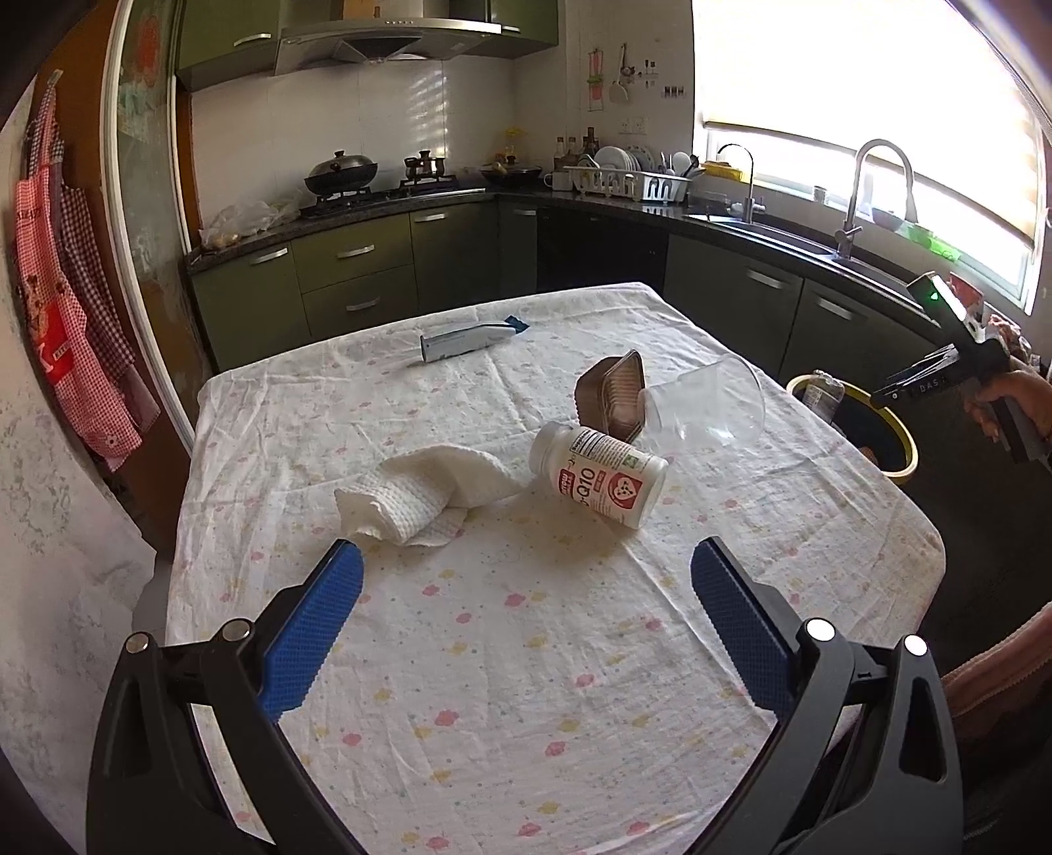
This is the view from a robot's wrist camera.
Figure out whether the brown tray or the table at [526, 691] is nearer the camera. The table.
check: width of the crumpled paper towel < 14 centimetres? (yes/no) Yes.
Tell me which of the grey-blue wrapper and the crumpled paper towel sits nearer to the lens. The crumpled paper towel.
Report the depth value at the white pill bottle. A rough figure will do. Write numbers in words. Twenty-three centimetres.
